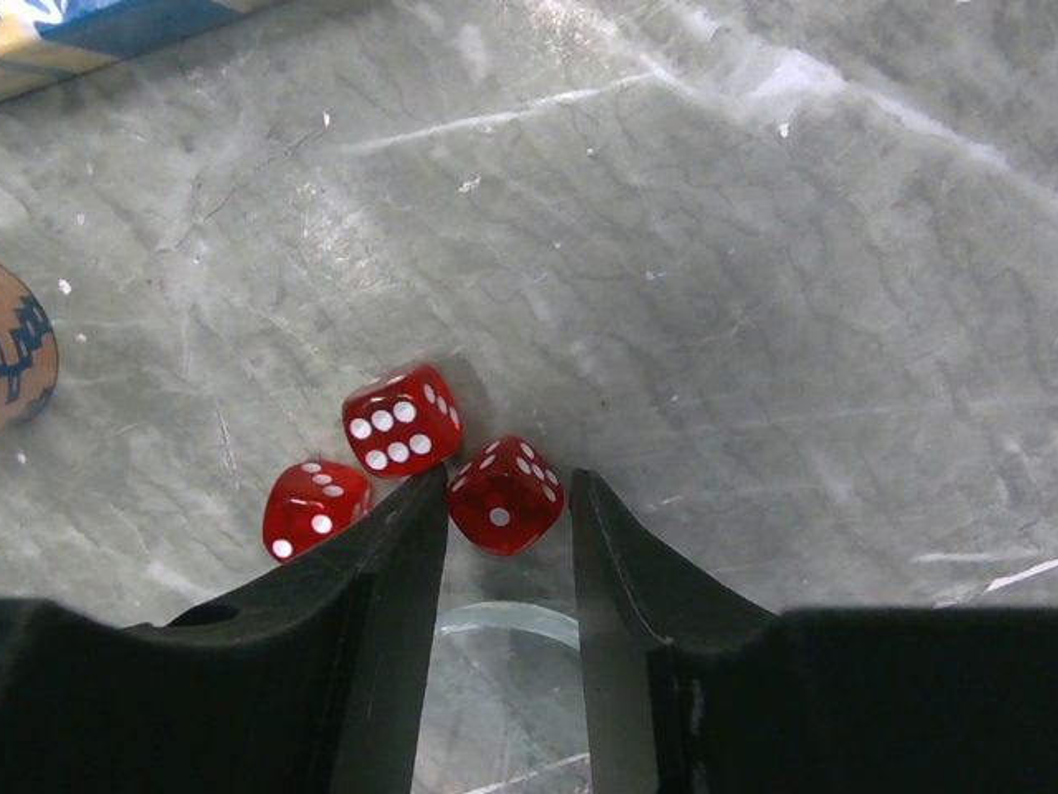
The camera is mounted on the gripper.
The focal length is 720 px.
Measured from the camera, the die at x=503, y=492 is 14.1 cm away.
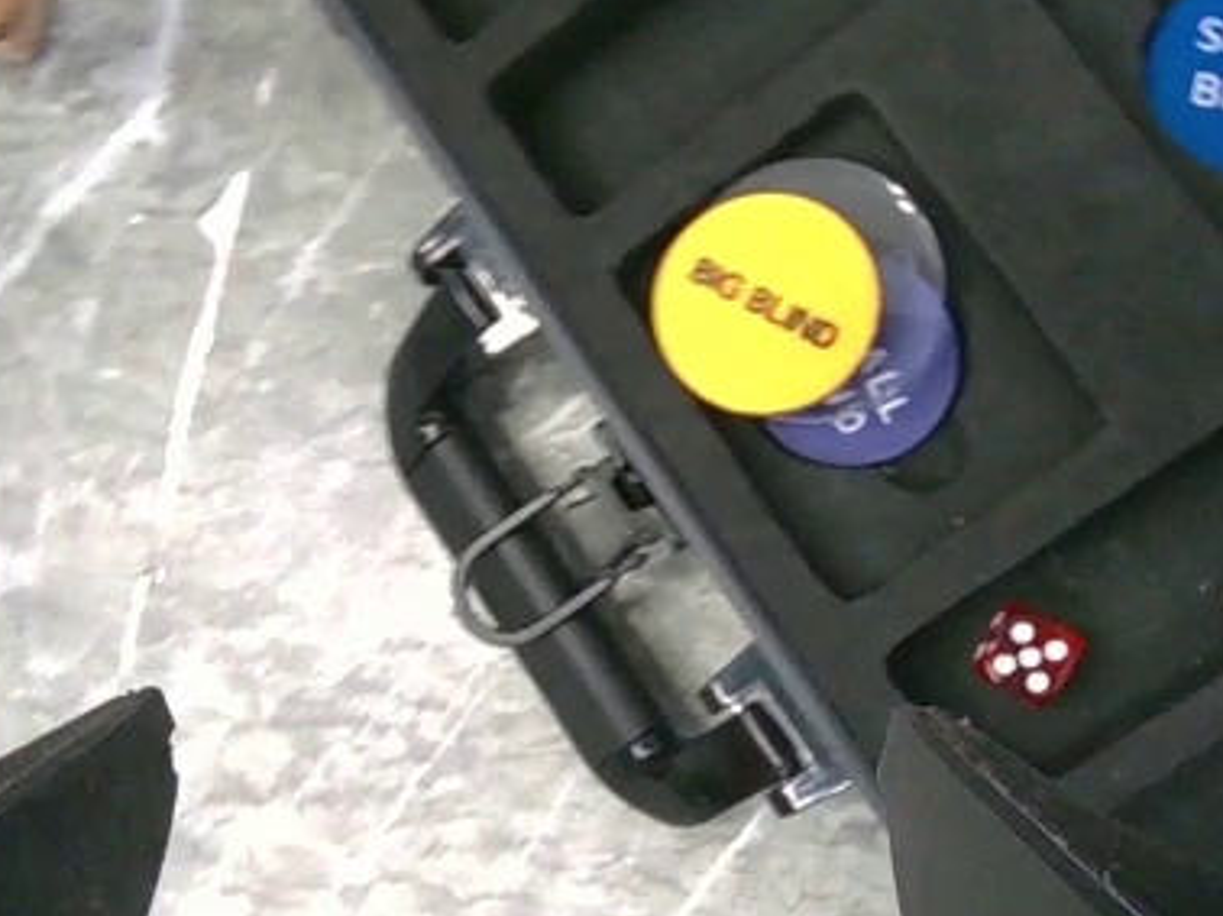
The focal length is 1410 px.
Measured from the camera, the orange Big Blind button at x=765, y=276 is 30.2 cm away.
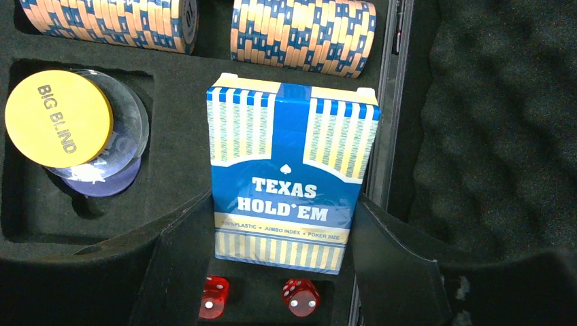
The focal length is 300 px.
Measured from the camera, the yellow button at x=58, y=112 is 14.3 cm away.
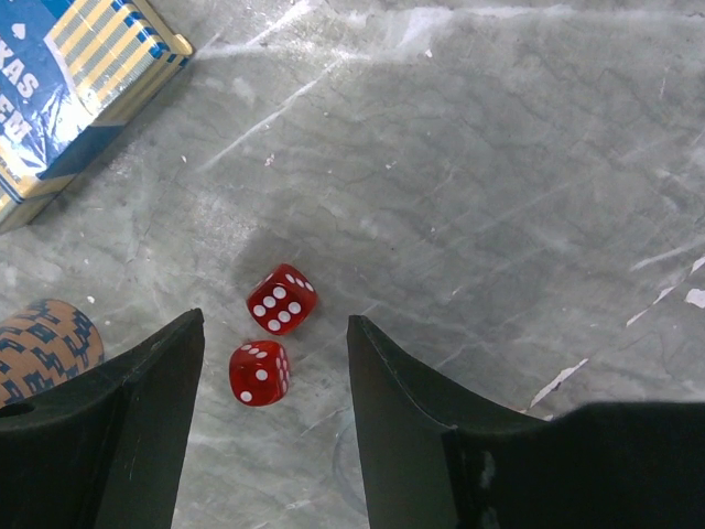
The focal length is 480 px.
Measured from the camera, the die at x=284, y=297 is 15.3 cm away.
